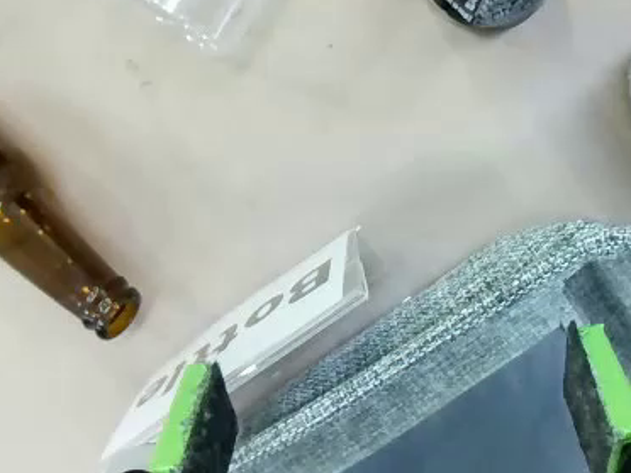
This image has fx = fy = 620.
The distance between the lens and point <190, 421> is 11.8 centimeters.
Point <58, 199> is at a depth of 28.6 centimeters.
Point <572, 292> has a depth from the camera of 21.9 centimeters.
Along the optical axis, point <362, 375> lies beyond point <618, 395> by 6.6 centimeters.
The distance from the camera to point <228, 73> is 26.7 centimeters.
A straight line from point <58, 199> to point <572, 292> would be 23.7 centimeters long.
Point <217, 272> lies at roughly 26.5 centimeters from the camera.
